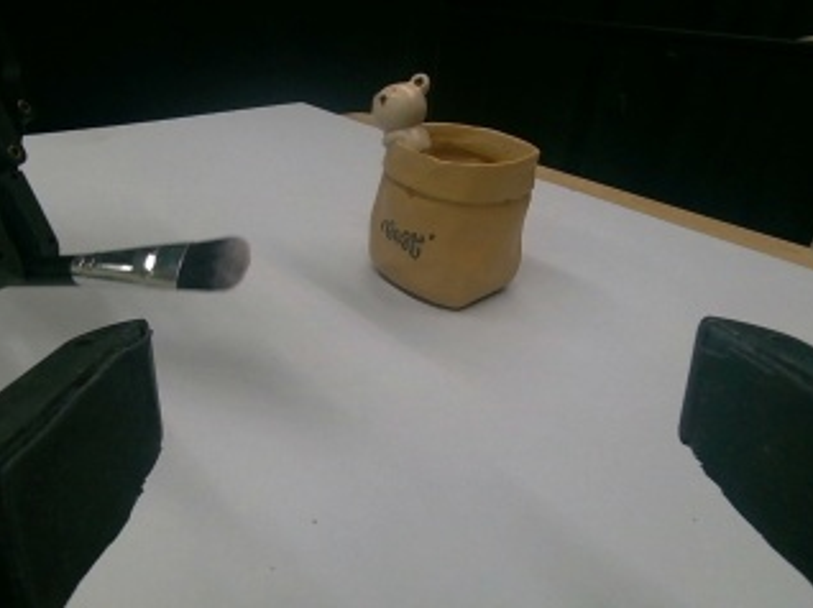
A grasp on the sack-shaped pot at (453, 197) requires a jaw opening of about 7.5 centimeters.
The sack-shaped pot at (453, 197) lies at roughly 26.1 centimeters from the camera.
